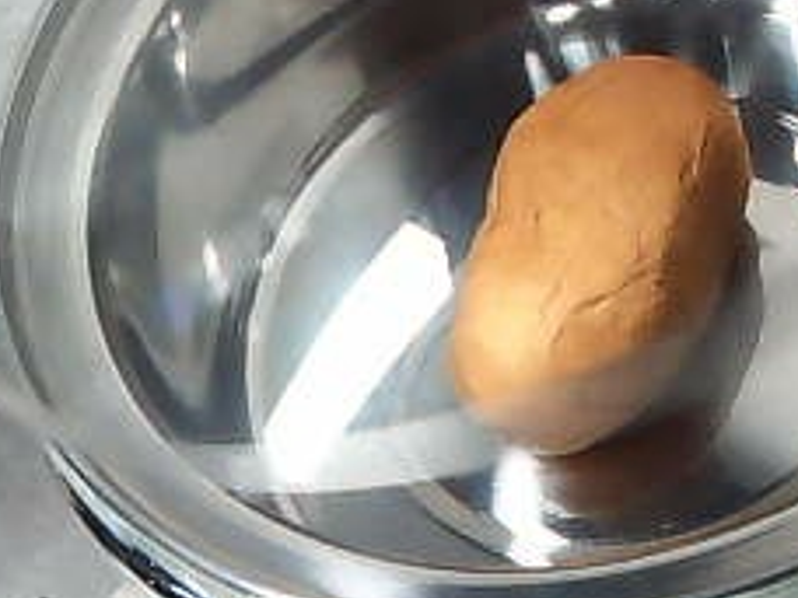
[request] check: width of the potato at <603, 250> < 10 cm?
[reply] Yes.
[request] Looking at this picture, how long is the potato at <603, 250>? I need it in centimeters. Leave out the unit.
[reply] 8.8
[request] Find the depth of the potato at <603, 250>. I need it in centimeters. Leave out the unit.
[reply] 32.5
